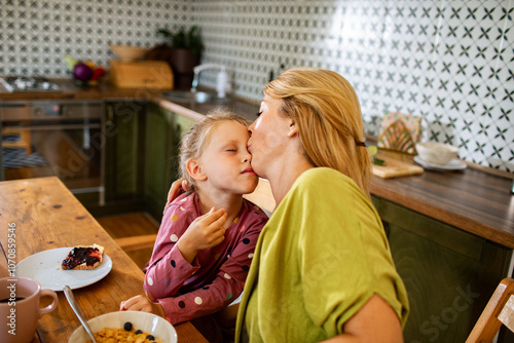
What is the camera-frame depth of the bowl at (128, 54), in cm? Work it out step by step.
Opposite edges: (109, 46), (147, 51)
Actual size parallel to the image plane ≈ 30.1 cm
Size in the image = √((147 − 109)² + (51 − 46)²) = 38 px
Focal length ≈ 470 px
Depth = focal length × actual size ÷ size in the image = 470 × 30.1 ÷ 38 = 372.3 cm
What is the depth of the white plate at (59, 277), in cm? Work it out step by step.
Opposite edges: (15, 275), (112, 262)
Actual size parallel to the image plane ≈ 22.5 cm
Size in the image = √((112 − 15)² + (275 − 262)²) = 98 px
Depth = focal length × actual size ÷ size in the image = 470 × 22.5 ÷ 98 = 107.9 cm
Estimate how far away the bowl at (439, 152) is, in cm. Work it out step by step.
Opposite edges: (415, 146), (457, 154)
Actual size parallel to the image plane ≈ 19.0 cm
Size in the image = √((457 − 415)² + (154 − 146)²) = 43 px
Depth = focal length × actual size ÷ size in the image = 470 × 19.0 ÷ 43 = 207.7 cm
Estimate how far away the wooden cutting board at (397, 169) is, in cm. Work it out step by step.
Opposite edges: (372, 166), (423, 171)
Actual size parallel to the image plane ≈ 21.5 cm
Size in the image = √((423 − 372)² + (171 − 166)²) = 51 px
Depth = focal length × actual size ÷ size in the image = 470 × 21.5 ÷ 51 = 198.1 cm
